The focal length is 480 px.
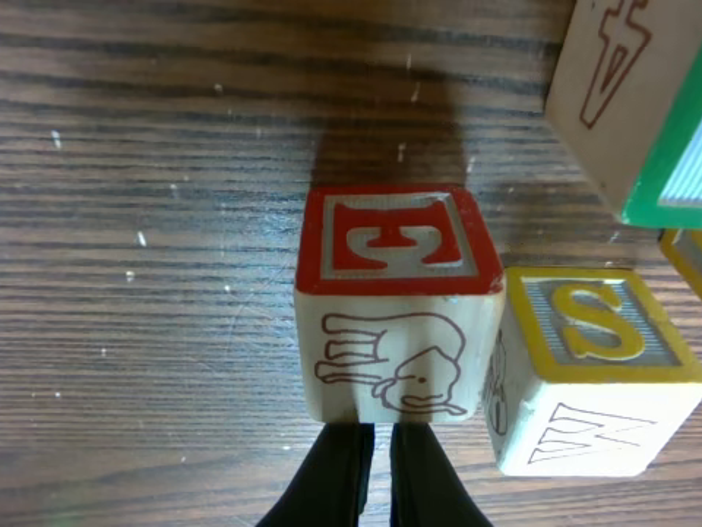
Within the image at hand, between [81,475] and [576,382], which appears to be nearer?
[576,382]

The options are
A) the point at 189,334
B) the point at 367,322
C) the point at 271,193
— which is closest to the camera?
the point at 367,322

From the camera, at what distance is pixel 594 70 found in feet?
0.204

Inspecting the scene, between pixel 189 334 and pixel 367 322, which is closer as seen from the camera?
pixel 367 322

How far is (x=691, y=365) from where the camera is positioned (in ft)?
0.262

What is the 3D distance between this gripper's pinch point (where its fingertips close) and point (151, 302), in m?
0.054

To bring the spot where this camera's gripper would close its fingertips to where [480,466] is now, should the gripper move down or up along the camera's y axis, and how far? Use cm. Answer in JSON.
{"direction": "down", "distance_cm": 3.2}

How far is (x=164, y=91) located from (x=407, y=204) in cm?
4.3

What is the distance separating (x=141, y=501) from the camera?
165 mm

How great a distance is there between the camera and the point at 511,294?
93 millimetres

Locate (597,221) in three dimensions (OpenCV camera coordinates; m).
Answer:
(0.049, -0.008, 0.092)

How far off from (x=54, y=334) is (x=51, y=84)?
0.062 m

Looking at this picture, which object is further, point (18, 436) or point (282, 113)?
point (18, 436)

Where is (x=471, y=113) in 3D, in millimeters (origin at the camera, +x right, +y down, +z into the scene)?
(20, -25, 79)

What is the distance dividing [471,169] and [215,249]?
5.2cm

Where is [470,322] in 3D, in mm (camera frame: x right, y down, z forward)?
(17, 8, 66)

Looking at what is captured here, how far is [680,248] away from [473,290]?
52mm

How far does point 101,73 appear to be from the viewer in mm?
75

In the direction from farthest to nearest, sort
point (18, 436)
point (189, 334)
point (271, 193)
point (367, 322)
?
point (18, 436) > point (189, 334) > point (271, 193) > point (367, 322)

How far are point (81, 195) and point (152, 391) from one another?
0.059 m

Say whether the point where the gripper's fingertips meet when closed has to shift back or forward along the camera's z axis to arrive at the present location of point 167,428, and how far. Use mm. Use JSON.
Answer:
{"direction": "forward", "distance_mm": 42}

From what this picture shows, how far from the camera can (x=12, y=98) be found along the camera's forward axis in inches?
3.07

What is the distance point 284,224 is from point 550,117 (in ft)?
0.167

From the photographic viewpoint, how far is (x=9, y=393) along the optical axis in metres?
0.127

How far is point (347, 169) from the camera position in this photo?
0.280 feet

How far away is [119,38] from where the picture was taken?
72mm

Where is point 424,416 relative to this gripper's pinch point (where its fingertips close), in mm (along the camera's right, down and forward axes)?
(10, -8, -16)
